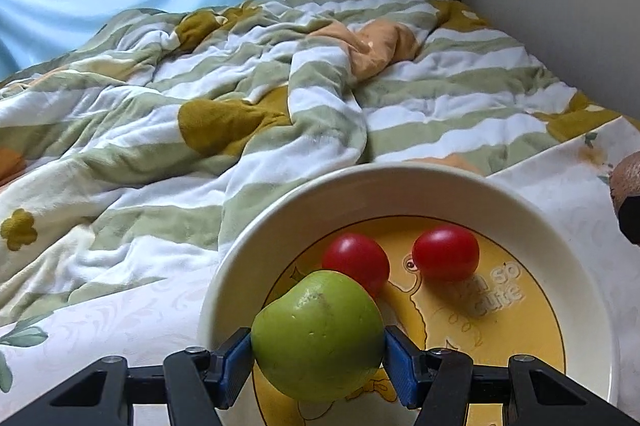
Operator: To grasp the green fruit, what opening width is needed?
Robot: About 5 centimetres
Operator: Can you estimate how far the green fruit at (317, 335) is from the cream plate at (540, 267)?
Robot: About 14 centimetres
